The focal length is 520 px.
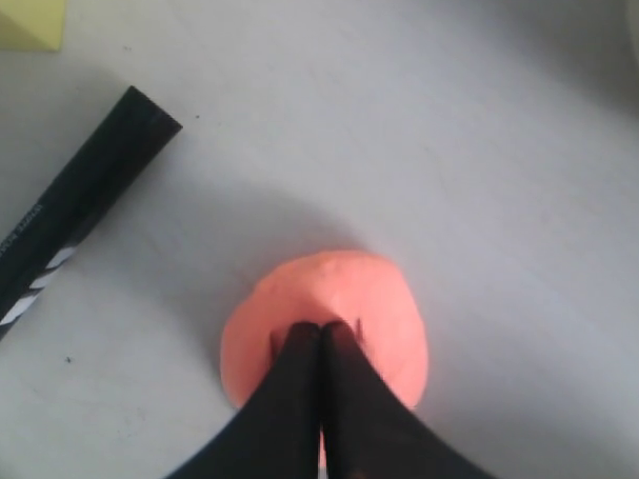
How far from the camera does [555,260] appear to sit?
0.136 meters

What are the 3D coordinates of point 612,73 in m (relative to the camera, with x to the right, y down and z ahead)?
(0.077, -0.044, 0.137)

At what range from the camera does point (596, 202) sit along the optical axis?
5.36 inches

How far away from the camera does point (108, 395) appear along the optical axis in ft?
0.463

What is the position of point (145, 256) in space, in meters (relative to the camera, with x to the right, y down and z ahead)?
(-0.047, 0.005, 0.141)

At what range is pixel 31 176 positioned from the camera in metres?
0.143

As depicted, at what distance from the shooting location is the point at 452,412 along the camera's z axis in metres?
0.137

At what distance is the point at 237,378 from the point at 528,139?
9.7 centimetres

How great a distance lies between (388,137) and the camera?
0.139 m

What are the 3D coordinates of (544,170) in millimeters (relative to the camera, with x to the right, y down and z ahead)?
(59, -18, 137)

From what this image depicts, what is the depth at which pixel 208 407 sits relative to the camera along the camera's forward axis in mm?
140

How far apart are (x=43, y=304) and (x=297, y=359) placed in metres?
0.084

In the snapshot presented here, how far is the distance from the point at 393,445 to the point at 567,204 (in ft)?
0.304

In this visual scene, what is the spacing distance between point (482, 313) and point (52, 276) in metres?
0.112

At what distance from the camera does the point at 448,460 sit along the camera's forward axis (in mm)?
68

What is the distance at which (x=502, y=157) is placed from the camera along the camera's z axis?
138mm

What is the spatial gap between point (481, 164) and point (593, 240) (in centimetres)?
3.4
